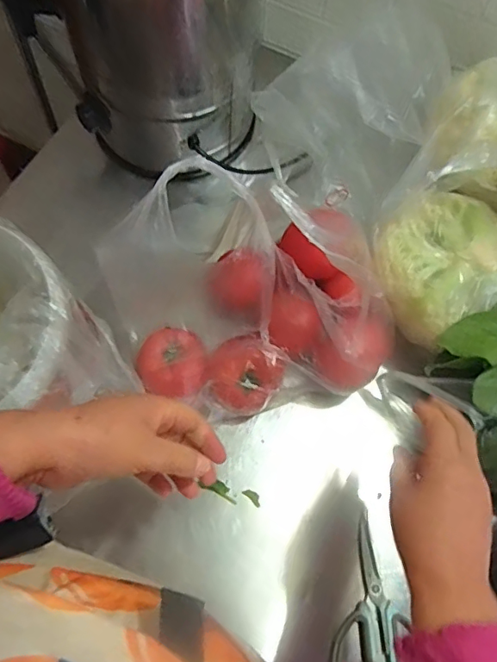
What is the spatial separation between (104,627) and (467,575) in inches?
9.68

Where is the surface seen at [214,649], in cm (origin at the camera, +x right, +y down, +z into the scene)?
(-2.2, 20.6, 34.0)

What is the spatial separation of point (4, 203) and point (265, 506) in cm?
56.5

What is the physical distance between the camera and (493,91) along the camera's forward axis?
0.618m

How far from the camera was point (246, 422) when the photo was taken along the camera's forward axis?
0.635 m

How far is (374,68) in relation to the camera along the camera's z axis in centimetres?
62.9

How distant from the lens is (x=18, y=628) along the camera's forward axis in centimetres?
22.4

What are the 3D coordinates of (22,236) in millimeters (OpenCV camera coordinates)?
(-230, -96, 532)

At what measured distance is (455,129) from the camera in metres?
0.636

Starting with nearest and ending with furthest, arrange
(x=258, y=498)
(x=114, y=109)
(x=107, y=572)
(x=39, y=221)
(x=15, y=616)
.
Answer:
1. (x=15, y=616)
2. (x=107, y=572)
3. (x=258, y=498)
4. (x=114, y=109)
5. (x=39, y=221)

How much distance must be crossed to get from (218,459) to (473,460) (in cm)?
20.7

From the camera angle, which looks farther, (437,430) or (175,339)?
(175,339)

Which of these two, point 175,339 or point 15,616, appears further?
point 175,339

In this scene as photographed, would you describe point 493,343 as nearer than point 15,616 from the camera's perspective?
No

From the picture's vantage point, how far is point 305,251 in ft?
2.046

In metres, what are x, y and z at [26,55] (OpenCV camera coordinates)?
(-0.427, -0.528, 1.001)

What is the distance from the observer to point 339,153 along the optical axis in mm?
758

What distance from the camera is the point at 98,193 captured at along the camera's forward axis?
2.851ft

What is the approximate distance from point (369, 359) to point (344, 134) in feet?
1.164

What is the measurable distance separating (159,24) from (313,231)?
34.7cm

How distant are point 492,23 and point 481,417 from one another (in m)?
0.513

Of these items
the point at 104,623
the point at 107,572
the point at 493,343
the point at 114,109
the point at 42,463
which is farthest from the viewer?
the point at 114,109

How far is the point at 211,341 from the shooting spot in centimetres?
60.4
